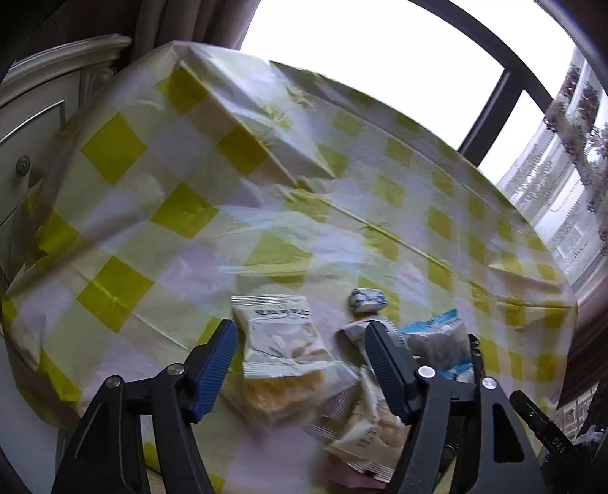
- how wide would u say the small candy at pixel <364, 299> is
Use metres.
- approximately 0.023 m
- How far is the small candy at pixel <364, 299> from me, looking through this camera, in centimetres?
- approximately 21.3 cm
